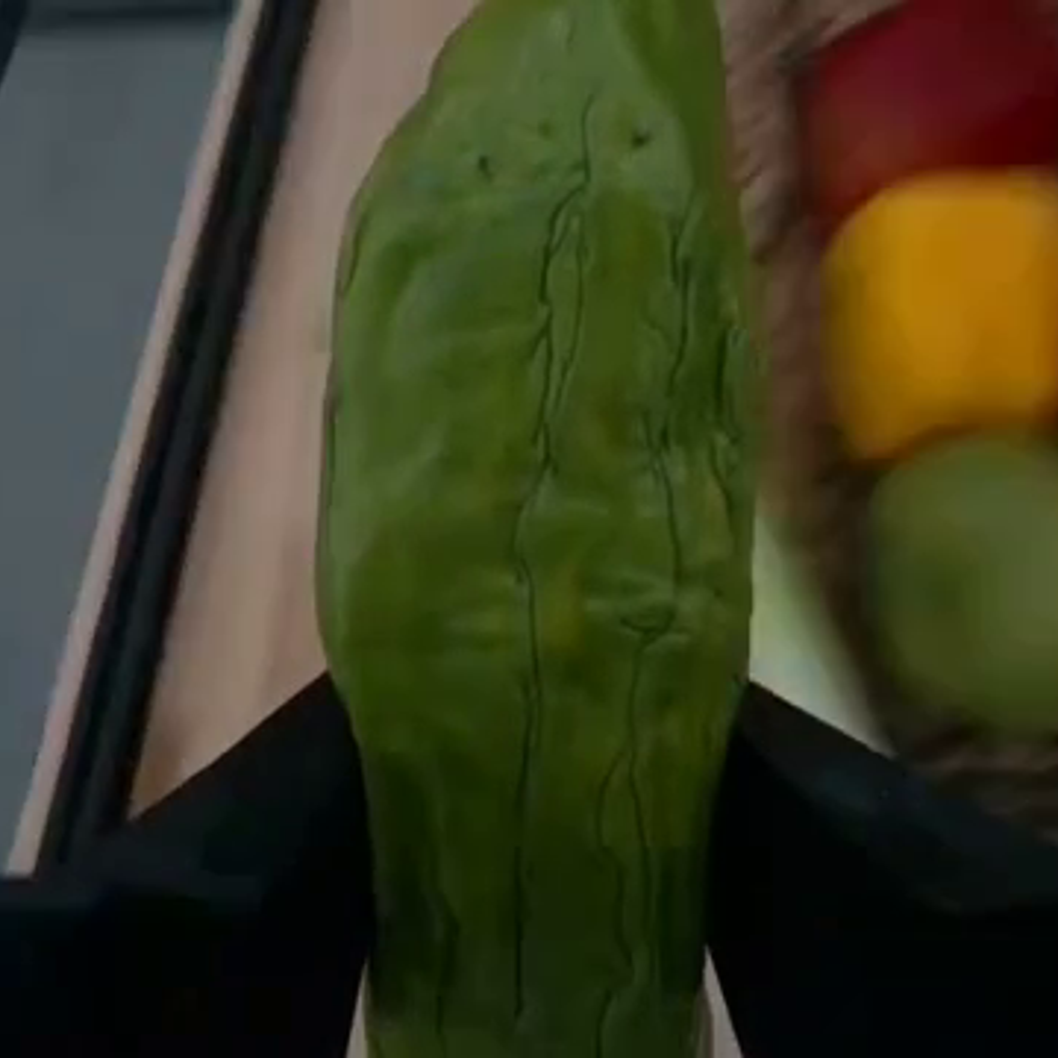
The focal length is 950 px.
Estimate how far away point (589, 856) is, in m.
0.08
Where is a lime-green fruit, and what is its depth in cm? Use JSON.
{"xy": [1021, 577], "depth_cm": 22.7}
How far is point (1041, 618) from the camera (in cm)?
22.6
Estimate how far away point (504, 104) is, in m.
0.07
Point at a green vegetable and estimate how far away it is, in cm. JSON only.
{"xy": [539, 530], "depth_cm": 7.3}
